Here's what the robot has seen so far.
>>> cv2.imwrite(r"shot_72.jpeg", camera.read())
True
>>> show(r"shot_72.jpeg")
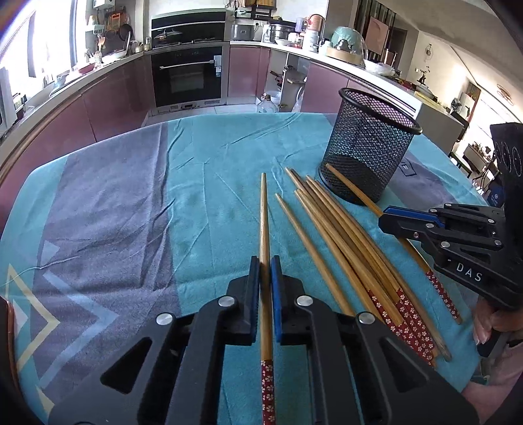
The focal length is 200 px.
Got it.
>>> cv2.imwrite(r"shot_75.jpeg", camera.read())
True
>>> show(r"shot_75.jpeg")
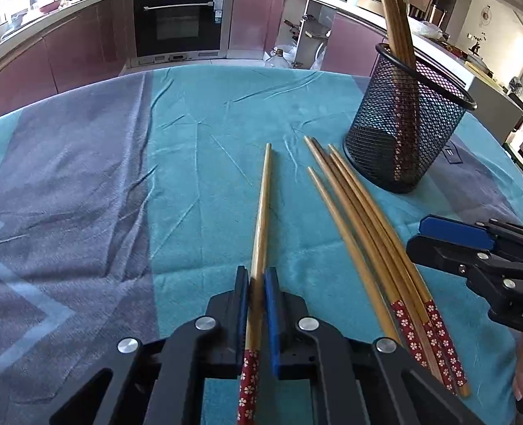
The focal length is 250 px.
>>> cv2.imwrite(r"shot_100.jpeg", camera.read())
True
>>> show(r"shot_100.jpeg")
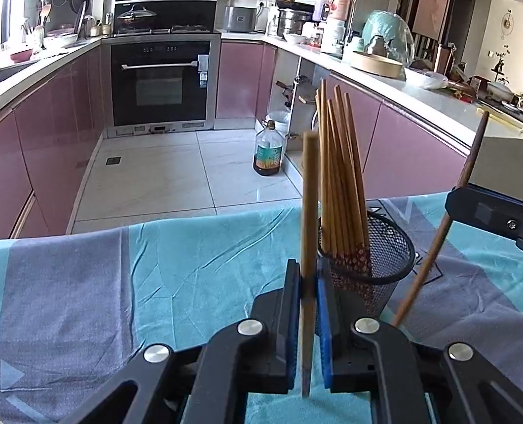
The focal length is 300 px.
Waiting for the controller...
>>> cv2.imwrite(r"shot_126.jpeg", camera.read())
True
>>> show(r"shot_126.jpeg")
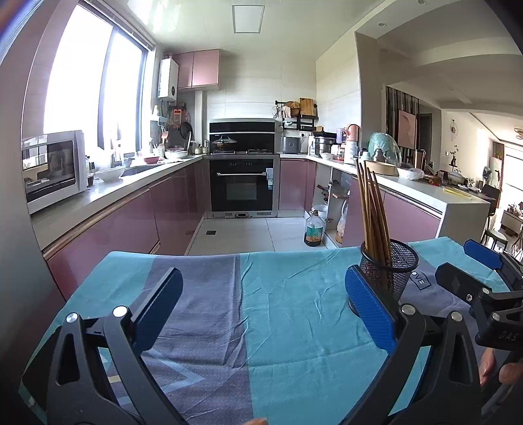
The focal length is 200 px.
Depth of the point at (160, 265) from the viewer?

approx. 36.4 centimetres

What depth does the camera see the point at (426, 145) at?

approx. 303.9 centimetres

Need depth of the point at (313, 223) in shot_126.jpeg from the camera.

approx. 189.3 centimetres

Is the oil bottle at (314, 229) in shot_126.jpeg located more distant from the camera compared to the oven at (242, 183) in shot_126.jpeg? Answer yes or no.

no

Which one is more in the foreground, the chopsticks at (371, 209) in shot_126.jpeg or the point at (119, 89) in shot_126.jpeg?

the chopsticks at (371, 209) in shot_126.jpeg

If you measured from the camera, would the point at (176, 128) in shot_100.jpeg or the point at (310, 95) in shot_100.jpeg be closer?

the point at (310, 95) in shot_100.jpeg

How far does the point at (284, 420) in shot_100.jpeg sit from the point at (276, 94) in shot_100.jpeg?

approx. 207.9 centimetres

